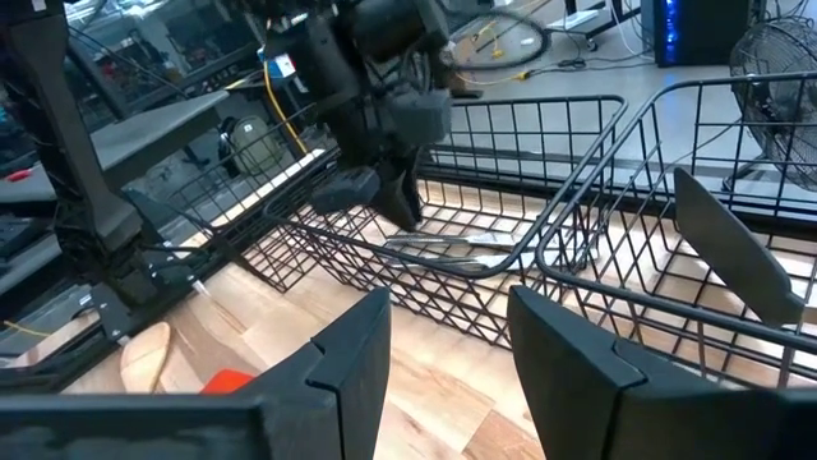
required lateral move for the basket near [665, 280]: Right
